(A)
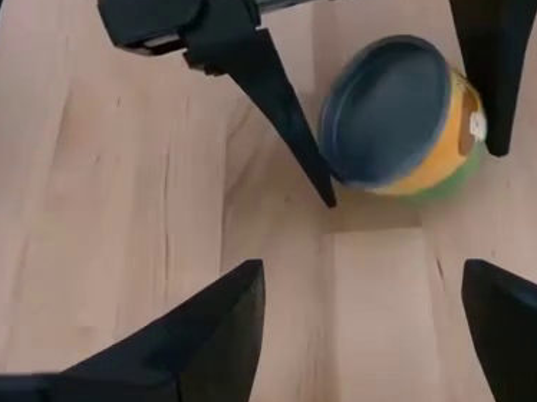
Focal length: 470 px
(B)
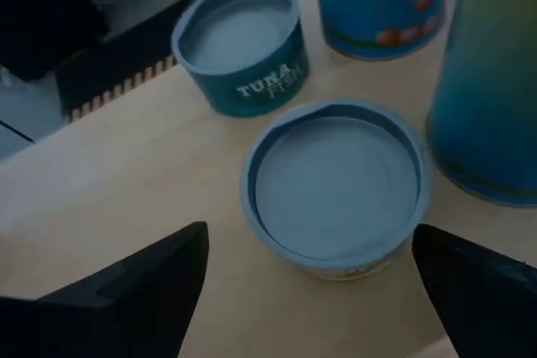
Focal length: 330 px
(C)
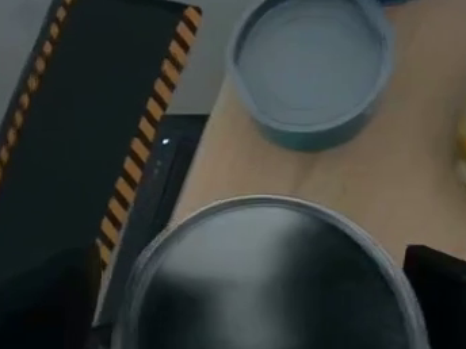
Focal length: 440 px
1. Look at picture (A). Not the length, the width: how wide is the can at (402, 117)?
59 millimetres
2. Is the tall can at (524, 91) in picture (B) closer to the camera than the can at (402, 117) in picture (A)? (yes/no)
Yes
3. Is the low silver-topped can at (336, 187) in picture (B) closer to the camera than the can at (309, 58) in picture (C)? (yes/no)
Yes
